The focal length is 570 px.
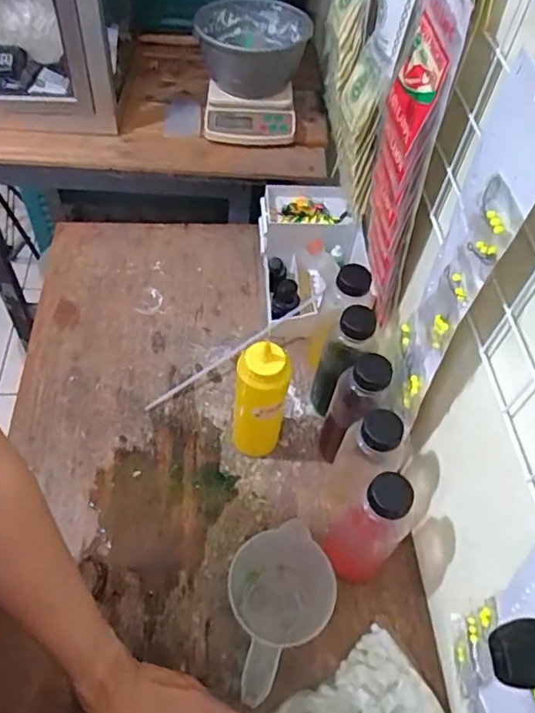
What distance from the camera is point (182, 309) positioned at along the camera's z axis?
87.9 centimetres

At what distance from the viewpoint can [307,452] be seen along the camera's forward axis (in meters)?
0.757

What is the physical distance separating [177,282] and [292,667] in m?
0.557

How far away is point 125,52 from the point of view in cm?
106.7

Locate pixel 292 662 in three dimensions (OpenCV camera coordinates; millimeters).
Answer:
(27, 327, 633)

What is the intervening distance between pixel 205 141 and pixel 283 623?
2.493ft

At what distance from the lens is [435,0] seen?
0.513 meters

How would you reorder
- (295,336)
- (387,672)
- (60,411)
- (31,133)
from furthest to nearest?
(31,133)
(295,336)
(60,411)
(387,672)

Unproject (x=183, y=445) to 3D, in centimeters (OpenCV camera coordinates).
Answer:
(-11.0, 11.5, 75.2)

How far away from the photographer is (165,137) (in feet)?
3.216

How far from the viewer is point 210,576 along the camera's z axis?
0.660m

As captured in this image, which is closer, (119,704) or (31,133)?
(119,704)

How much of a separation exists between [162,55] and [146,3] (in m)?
0.124

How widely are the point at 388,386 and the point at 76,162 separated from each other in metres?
0.655

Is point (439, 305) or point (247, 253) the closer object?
point (439, 305)

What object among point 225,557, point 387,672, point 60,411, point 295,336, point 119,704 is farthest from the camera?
point 295,336

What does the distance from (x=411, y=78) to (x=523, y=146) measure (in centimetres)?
20.1

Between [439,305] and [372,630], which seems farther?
[372,630]

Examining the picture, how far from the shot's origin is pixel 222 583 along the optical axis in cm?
66.7

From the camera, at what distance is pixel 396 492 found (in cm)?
53.7

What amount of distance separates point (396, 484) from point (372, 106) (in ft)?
1.465

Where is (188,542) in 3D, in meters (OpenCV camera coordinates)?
(-0.092, 0.216, 0.679)

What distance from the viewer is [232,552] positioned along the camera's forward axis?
0.672 m
